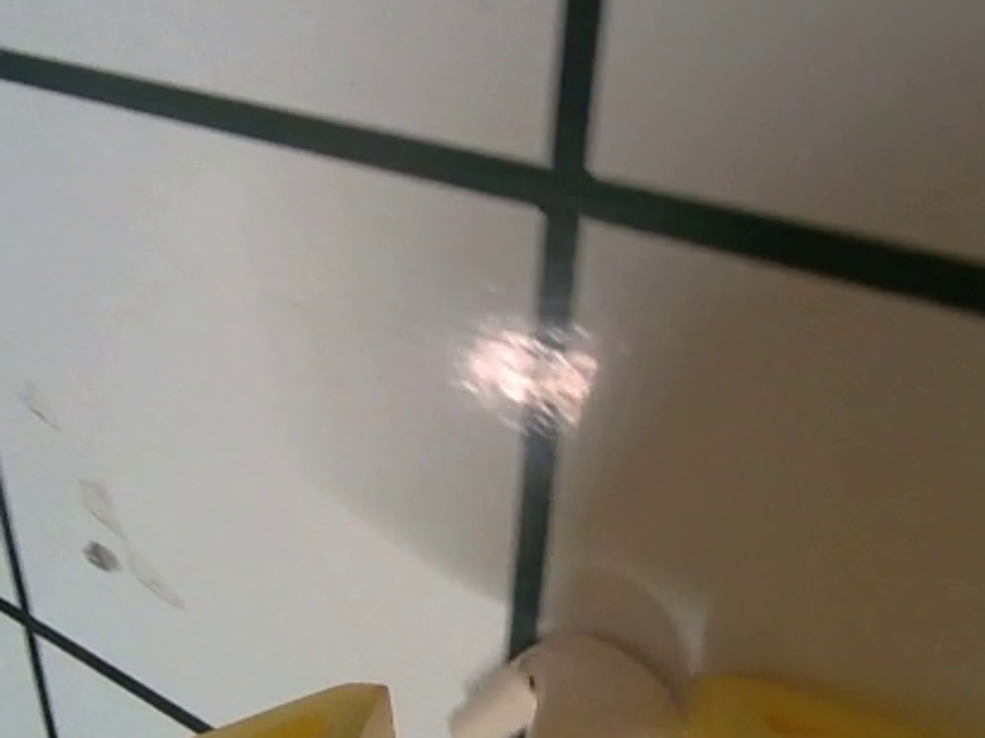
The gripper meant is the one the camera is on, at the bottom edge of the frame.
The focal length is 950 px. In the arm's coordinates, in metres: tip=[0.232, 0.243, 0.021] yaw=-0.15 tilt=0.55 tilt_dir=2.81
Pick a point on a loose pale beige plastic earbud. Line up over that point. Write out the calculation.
Loose pale beige plastic earbud: at (593, 717)
Going straight down, the gripper lands at: (549, 714)
Offset right in the image ≈ 0.004 m
Offset up in the image ≈ 0.001 m
Image right, in the arm's axes = (cos(yaw), sin(yaw)) = (cos(-0.15), sin(-0.15)) = (0.989, -0.149)
Image up, in the arm's axes = (-sin(yaw), cos(yaw)) = (0.149, 0.989)
Move = offset right × image right + offset up × image up = 0.004 × (0.989, -0.149) + 0.001 × (0.149, 0.989) = (0.004, 0.000) m
Goal = tip + move = (0.232, 0.243) + (0.004, 0.000) = (0.236, 0.243) m
Distance to move = √(0.004² + 0.000²) = 0.004 m
Lined up already (within 0.02 m)? 0.004 < 0.02, so yes
